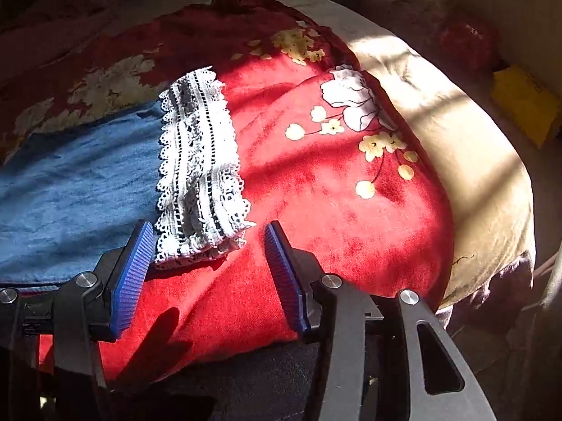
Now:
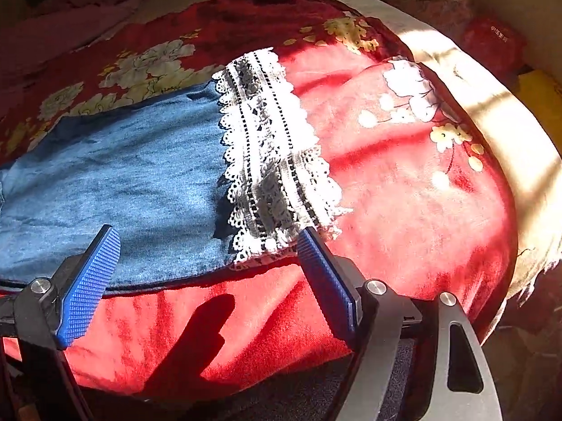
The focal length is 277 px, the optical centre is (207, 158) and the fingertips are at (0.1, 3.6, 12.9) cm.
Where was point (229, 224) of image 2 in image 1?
[155, 228]
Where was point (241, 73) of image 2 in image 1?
[182, 92]
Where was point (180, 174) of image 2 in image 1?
[124, 186]
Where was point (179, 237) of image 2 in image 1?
[114, 237]
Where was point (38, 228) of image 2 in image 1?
[10, 234]
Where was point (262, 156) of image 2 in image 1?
[189, 170]
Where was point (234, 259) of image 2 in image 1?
[155, 259]
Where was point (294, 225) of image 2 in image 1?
[204, 234]
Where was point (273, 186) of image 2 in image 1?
[193, 199]
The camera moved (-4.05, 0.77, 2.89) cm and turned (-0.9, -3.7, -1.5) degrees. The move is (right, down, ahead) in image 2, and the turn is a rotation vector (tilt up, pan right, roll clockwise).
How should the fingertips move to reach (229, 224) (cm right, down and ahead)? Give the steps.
Match in image 1: (155, 228)
Lens distortion: small
With the camera's turn undone = (155, 228) rotated by (0.9, 3.7, 1.5) degrees = (172, 222)
Disparity in x = 172 - 229 = -57 px
Pixels from centre = 172 - 207 = -35 px
Depth = (focal length * move right - pixels from centre * move ahead) / disparity = (277 * (-4.05) - (-35) * 2.89) / (-57) = (-1121.85 - (-101.15)) / (-57) = -1020.7 / (-57) = 17.9 cm
Right of the camera = (x - centre x) * depth / focal length = (229 - 207) * 17.9 / 277 = 1.4 cm
Down from the camera = (y - centre y) * depth / focal length = (224 - 158) * 17.9 / 277 = 4.3 cm
From the fingertips = (right, down, depth) - fingertips = (1.4, 4.3, 17.9) - (0.1, 3.6, 12.9) = (1.3, 0.7, 5.0) cm
Between the fingers? no
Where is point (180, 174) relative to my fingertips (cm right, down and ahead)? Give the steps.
Match in image 1: (124, 186)
Lens distortion: too large to triangulate
Estimated depth: about 22.5 cm
Right of the camera = (x - centre x) * depth / focal length = (180 - 207) * 22.5 / 277 = -2.2 cm
Down from the camera = (y - centre y) * depth / focal length = (174 - 158) * 22.5 / 277 = 1.3 cm
From the fingertips = (right, down, depth) - fingertips = (-2.2, 1.3, 22.5) - (0.1, 3.6, 12.9) = (-2.3, -2.3, 9.6) cm
Between the fingers? no
